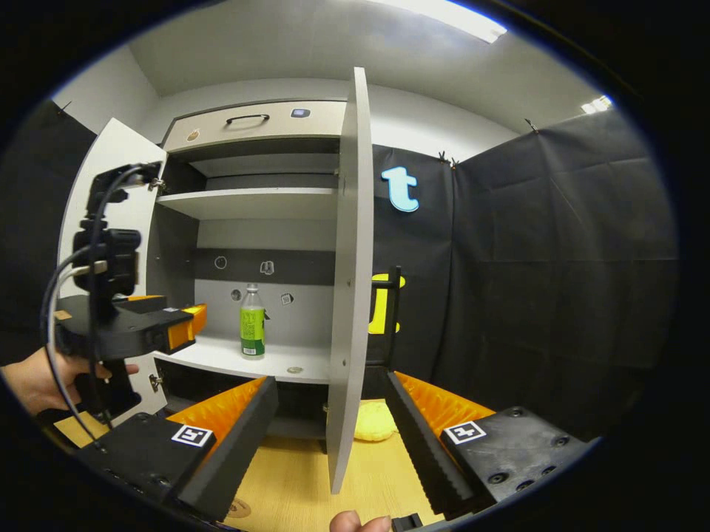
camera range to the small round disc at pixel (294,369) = 50 cm
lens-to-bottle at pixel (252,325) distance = 52 cm
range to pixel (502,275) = 88 cm
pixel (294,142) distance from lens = 49 cm
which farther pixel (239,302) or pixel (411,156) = Pixel (411,156)
